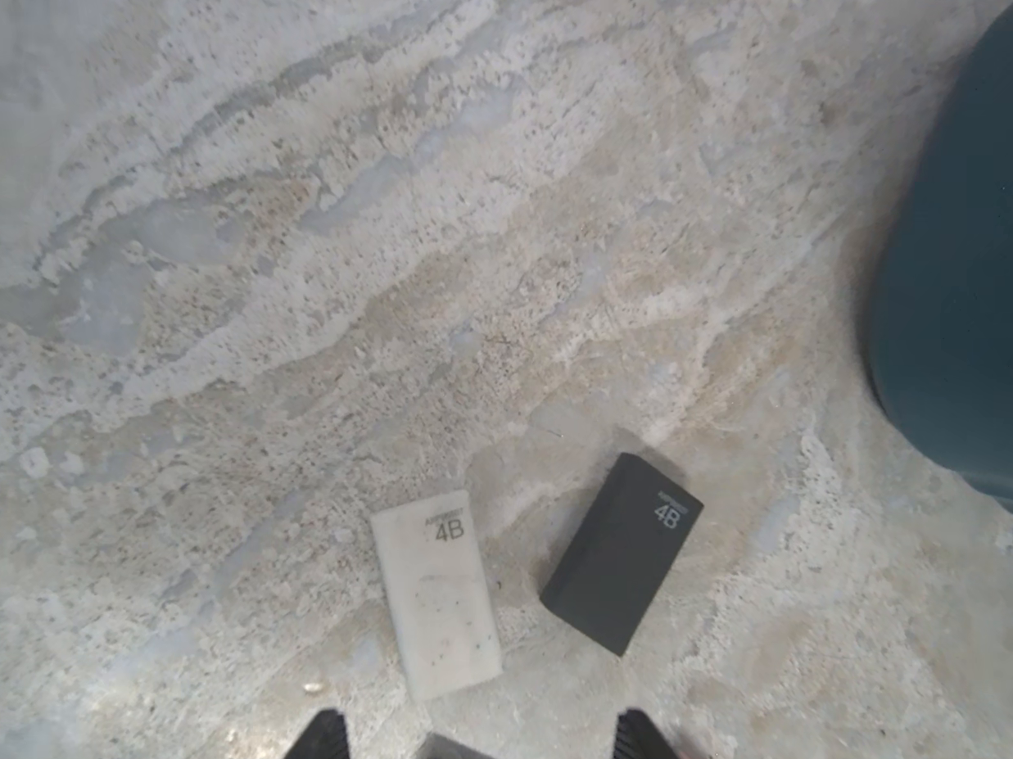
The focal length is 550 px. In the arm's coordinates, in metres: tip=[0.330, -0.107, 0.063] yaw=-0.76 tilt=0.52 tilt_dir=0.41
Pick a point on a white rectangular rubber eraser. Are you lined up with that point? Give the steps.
White rectangular rubber eraser: pixel (427, 545)
Where the gripper would land: (450, 642)
Error right in the picture ≈ -0.006 m
Error up in the picture ≈ 0.022 m
Picture right, in the arm's axes = (cos(yaw), sin(yaw)) = (cos(-0.76), sin(-0.76)) = (0.725, -0.689)
Picture up, in the arm's axes = (-sin(yaw), cos(yaw)) = (0.689, 0.725)
Move = error right × picture right + error up × picture up = -0.006 × (0.725, -0.689) + 0.022 × (0.689, 0.725) = (0.011, 0.020) m
New position = tip + move = (0.330, -0.107) + (0.011, 0.020) = (0.341, -0.087) m
Distance to move = √(0.011² + 0.020²) = 0.023 m
Lined up (within 0.02 m)? 0.023 ≥ 0.02, so no
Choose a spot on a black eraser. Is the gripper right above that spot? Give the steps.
Black eraser: pixel (618, 559)
Where the gripper would land: (450, 642)
Error right in the picture ≈ 0.044 m
Error up in the picture ≈ 0.017 m
Picture right, in the arm's axes = (cos(yaw), sin(yaw)) = (cos(-0.76), sin(-0.76)) = (0.725, -0.689)
Picture up, in the arm's axes = (-sin(yaw), cos(yaw)) = (0.689, 0.725)
Move = error right × picture right + error up × picture up = 0.044 × (0.725, -0.689) + 0.017 × (0.689, 0.725) = (0.044, -0.018) m
New position = tip + move = (0.330, -0.107) + (0.044, -0.018) = (0.374, -0.125) m
Distance to move = √(0.044² + (-0.018)²) = 0.048 m
Lined up (within 0.02 m)? 0.048 ≥ 0.02, so no
